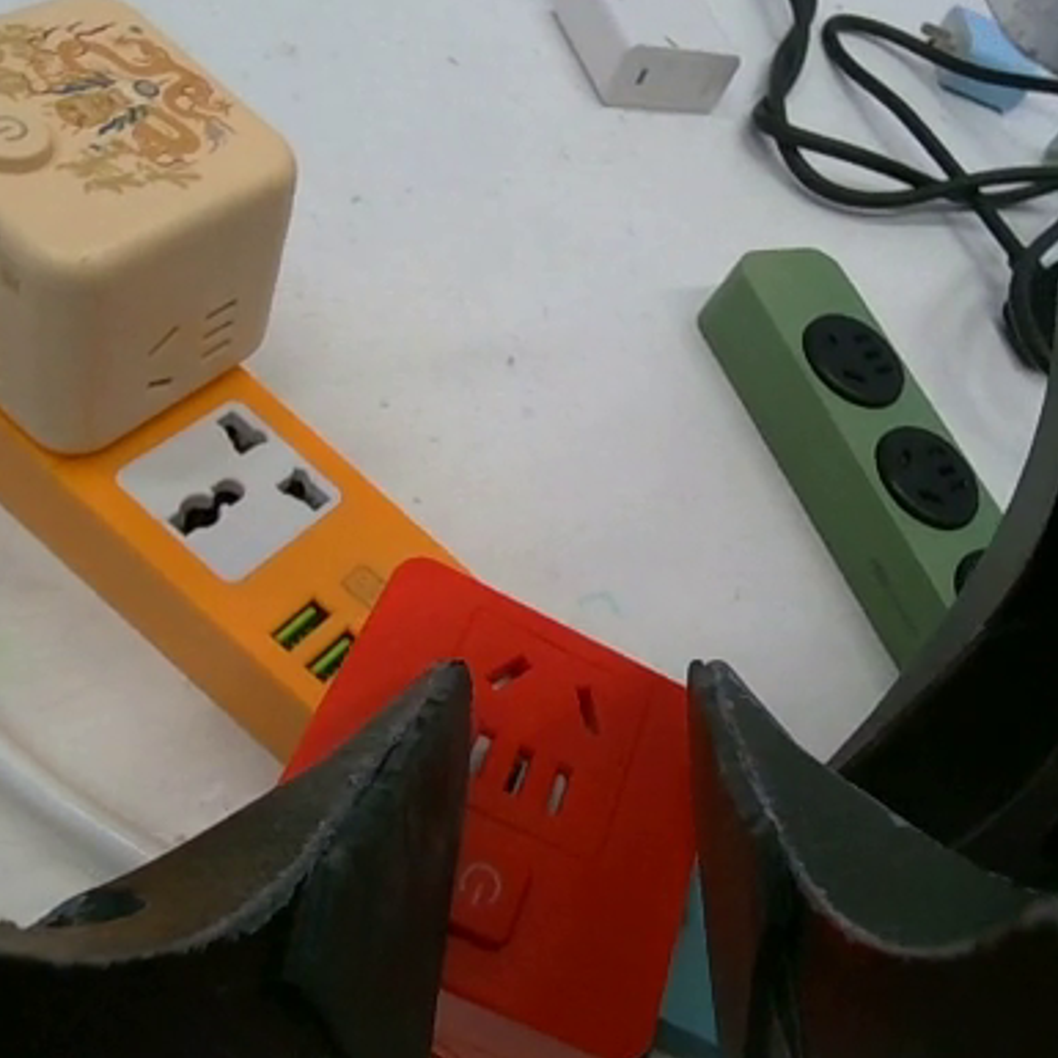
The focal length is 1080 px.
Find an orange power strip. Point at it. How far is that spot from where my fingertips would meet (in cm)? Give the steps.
Where the fingertips would meet: pixel (582, 688), depth ~ 14.8 cm
Orange power strip: pixel (243, 545), depth ~ 21.5 cm
Ahead = object depth - fingertip depth = 21.5 - 14.8 = 6.7 cm
Right of the fingertips ~ -7.2 cm
Down from the fingertips ~ -1.8 cm
Straight-line distance = sqrt(ahead**2 + right**2 + down**2) = sqrt(6.7**2 + (-7.2)**2 + (-1.8)**2) = 10.0 cm
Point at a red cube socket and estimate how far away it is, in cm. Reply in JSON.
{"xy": [578, 853], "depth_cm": 14.9}
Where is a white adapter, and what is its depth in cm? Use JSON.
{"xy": [652, 48], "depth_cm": 39.5}
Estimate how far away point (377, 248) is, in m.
0.32
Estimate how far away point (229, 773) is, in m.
0.22
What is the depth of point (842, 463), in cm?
32.3
